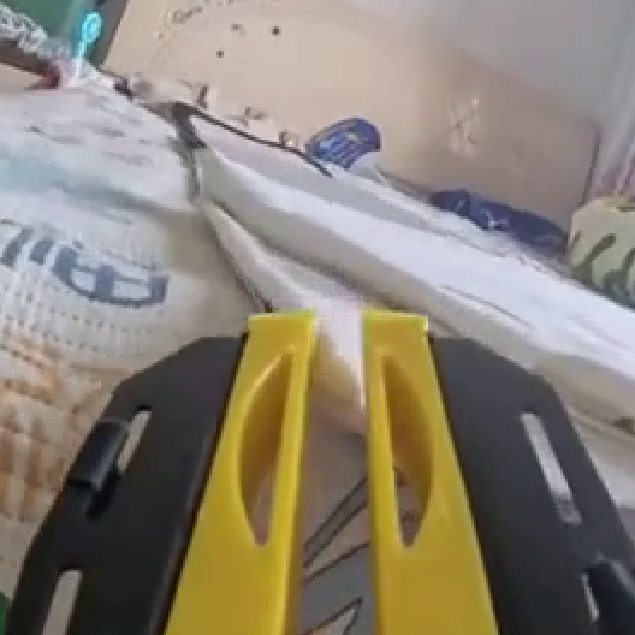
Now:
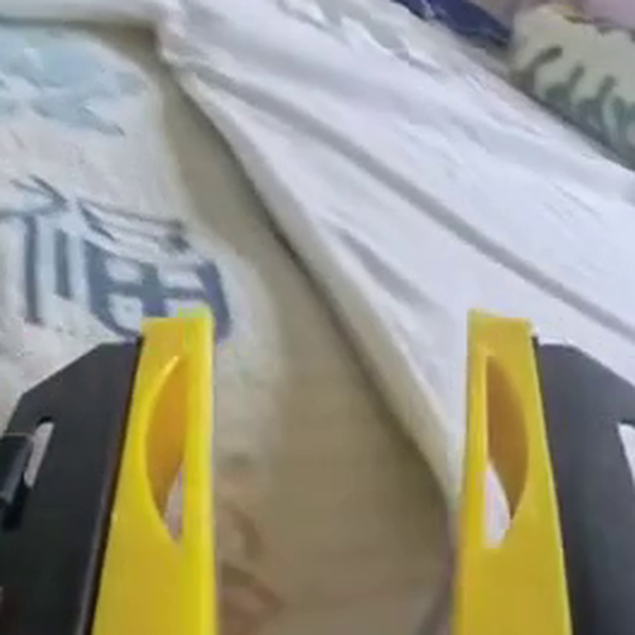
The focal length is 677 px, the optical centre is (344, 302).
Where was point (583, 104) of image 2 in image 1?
out of view
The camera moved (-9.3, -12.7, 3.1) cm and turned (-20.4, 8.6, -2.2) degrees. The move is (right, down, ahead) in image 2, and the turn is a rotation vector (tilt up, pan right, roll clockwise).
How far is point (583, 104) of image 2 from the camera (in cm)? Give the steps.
Match in image 1: out of view, so can't triangulate
Depth by eye ~ 182.9 cm
